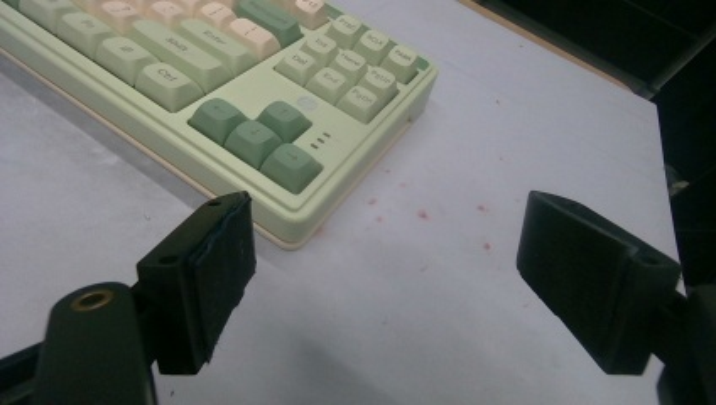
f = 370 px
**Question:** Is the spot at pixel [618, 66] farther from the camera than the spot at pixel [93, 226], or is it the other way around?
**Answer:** The spot at pixel [618, 66]

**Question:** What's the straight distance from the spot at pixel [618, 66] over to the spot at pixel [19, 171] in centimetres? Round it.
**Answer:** 178 cm

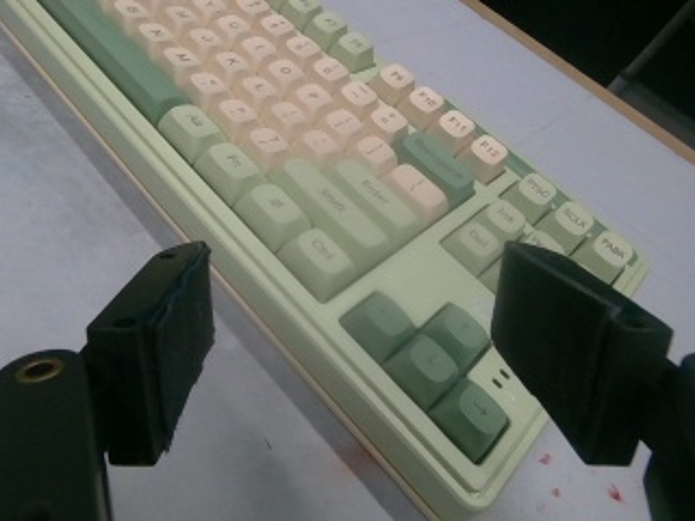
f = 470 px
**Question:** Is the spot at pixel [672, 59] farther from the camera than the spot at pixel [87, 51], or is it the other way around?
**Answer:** The spot at pixel [672, 59]

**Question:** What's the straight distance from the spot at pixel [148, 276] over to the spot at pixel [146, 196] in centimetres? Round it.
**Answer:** 11 cm

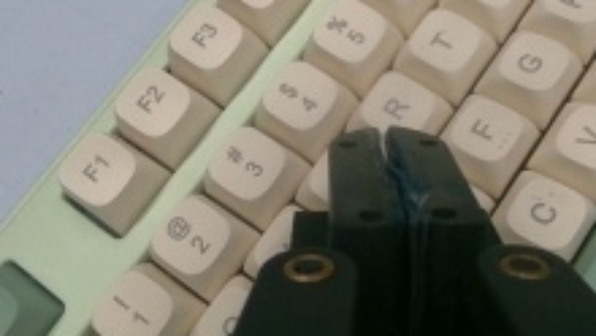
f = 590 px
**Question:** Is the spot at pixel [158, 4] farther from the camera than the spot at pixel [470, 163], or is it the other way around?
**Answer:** The spot at pixel [158, 4]

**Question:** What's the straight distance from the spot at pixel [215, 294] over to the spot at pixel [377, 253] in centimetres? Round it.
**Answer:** 5 cm

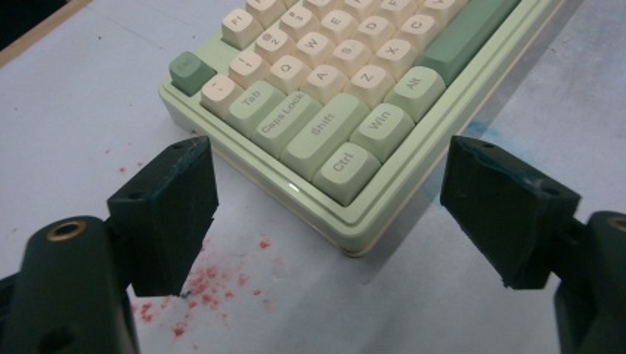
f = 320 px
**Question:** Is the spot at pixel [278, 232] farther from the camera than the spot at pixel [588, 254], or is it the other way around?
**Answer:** The spot at pixel [278, 232]

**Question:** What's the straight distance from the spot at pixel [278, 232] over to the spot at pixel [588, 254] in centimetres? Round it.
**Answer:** 11 cm

